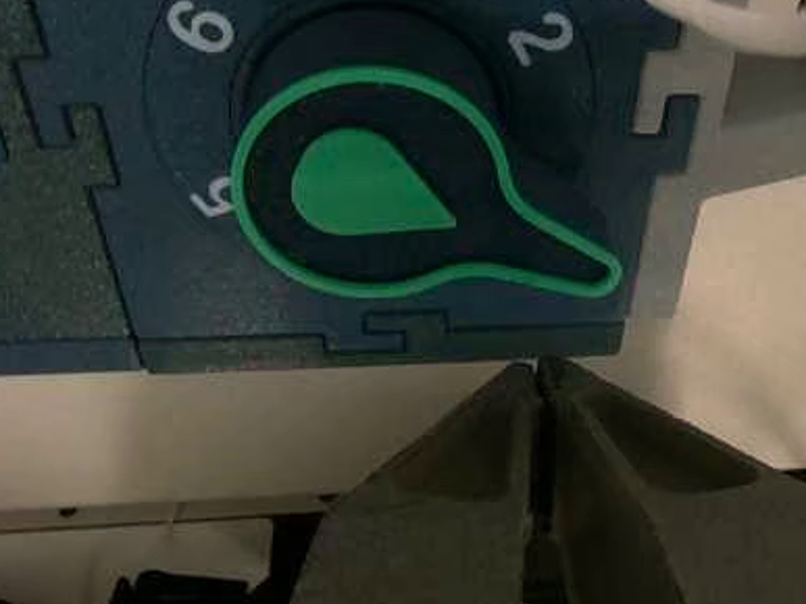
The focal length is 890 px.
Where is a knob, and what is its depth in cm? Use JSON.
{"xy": [367, 182], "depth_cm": 13.0}
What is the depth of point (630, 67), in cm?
14.5
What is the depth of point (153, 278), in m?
0.165
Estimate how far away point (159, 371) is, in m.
0.181
